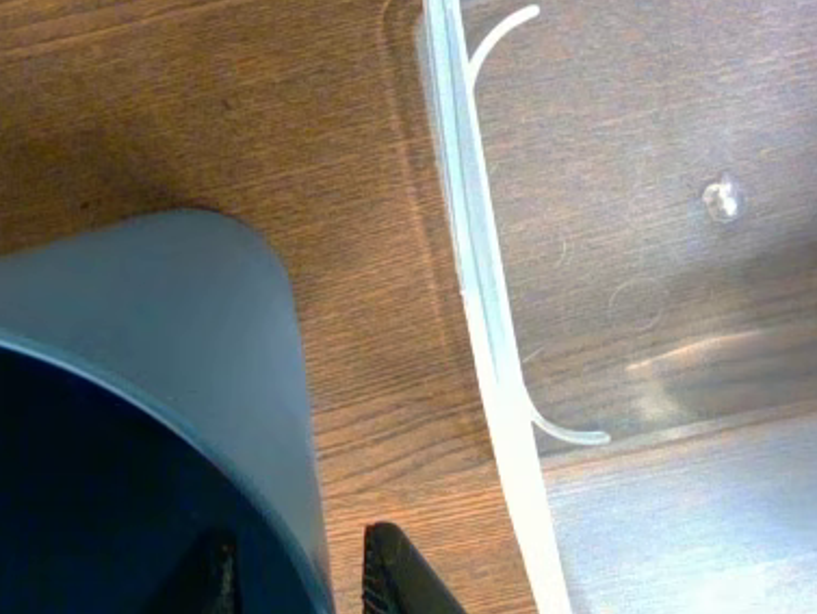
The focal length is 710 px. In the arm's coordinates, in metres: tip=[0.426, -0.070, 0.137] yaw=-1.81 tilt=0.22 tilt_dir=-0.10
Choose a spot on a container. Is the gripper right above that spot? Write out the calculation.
Container: at (711, 83)
Going straight down, the gripper lands at: (319, 311)
Gap right in the picture: about 0.120 m
Gap up in the picture: about 0.074 m
Picture right, in the arm's axes = (cos(yaw), sin(yaw)) = (cos(-1.81), sin(-1.81)) = (-0.237, -0.972)
Picture up, in the arm's axes = (-sin(yaw), cos(yaw)) = (0.972, -0.237)
Move = gap right * picture right + gap up * picture up = 0.120 * (-0.237, -0.972) + 0.074 * (0.972, -0.237) = (0.043, -0.134) m
Target = tip + move = (0.426, -0.070) + (0.043, -0.134) = (0.469, -0.204) m
Length of the move = sqrt(0.043^2 + (-0.134)^2) = 0.141 m
Lined up (within 0.02 m)? 0.141 >= 0.02, so no
